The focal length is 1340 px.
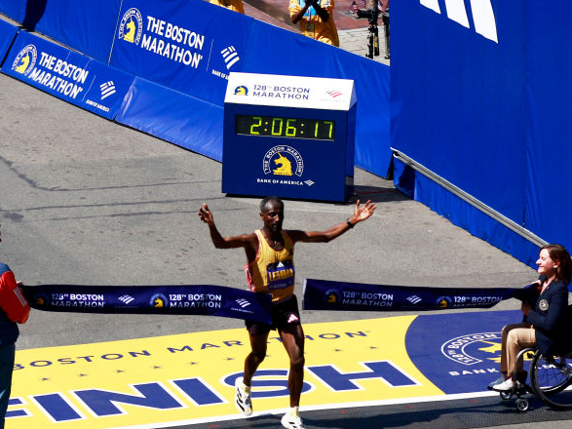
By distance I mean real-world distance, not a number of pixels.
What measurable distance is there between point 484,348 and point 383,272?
7.63ft

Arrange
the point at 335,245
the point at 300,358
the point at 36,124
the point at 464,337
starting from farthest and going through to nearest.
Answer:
the point at 36,124
the point at 335,245
the point at 464,337
the point at 300,358

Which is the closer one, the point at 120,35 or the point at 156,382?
the point at 156,382

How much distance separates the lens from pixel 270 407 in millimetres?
10741

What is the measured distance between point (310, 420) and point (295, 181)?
664 cm

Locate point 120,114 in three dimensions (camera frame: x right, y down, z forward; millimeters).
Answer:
(-2474, -1492, 20019)

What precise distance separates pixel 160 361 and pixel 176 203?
4986 millimetres

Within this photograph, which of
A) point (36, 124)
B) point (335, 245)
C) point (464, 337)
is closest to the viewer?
point (464, 337)

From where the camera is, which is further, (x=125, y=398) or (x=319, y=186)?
(x=319, y=186)

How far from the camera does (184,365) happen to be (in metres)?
11.7

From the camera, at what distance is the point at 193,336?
12.4 meters

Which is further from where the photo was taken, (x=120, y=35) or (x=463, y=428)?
(x=120, y=35)

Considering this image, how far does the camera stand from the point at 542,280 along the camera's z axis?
1060cm

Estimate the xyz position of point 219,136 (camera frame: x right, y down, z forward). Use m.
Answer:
(-0.93, -1.10, 18.84)

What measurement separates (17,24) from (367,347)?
1410 centimetres

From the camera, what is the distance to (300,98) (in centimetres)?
1674

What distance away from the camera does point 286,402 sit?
10849 millimetres

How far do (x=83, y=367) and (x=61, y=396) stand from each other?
0.63 meters

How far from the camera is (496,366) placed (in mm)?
11683

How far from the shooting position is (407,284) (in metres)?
13.9

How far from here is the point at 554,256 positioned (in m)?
10.4

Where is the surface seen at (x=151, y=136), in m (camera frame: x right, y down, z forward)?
(-1.96, -1.14, 19.48)

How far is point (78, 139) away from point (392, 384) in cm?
911
